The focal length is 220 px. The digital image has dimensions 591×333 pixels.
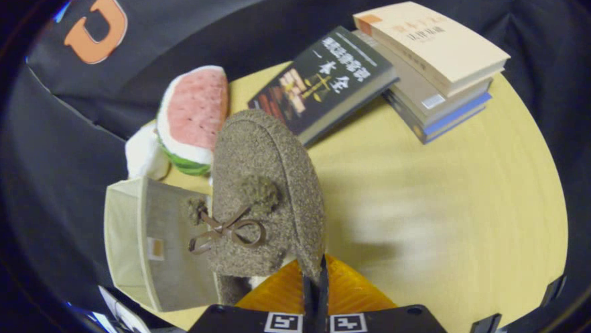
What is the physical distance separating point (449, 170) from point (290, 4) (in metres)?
0.587

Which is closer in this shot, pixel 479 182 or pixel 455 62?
pixel 455 62

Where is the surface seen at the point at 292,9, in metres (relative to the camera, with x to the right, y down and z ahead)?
(-0.029, -0.482, 0.430)

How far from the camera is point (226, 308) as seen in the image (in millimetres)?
68

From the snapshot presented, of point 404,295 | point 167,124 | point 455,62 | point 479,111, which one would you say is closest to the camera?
point 455,62

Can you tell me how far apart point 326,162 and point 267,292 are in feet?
0.978

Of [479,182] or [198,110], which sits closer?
[479,182]

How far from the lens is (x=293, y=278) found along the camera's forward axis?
107 millimetres

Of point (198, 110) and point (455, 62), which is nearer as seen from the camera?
point (455, 62)

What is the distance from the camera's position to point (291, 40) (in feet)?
1.759

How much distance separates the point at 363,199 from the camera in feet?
1.050

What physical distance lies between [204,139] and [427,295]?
494mm

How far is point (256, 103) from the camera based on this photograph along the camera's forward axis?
418 mm

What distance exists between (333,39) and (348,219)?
0.355 m

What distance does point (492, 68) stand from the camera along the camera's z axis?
183 mm

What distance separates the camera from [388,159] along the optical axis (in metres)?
0.329

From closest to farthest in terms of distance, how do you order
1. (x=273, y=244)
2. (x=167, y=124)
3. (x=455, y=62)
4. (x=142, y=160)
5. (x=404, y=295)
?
1. (x=273, y=244)
2. (x=455, y=62)
3. (x=404, y=295)
4. (x=167, y=124)
5. (x=142, y=160)

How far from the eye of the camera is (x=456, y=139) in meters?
0.293

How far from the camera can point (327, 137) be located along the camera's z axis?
1.270 feet

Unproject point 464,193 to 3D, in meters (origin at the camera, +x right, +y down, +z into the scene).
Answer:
(0.260, 0.050, 0.258)

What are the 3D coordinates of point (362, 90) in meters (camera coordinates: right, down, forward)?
(0.093, -0.125, 0.279)

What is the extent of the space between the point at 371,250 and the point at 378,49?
0.380 meters

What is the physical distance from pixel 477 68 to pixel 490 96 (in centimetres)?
12.4
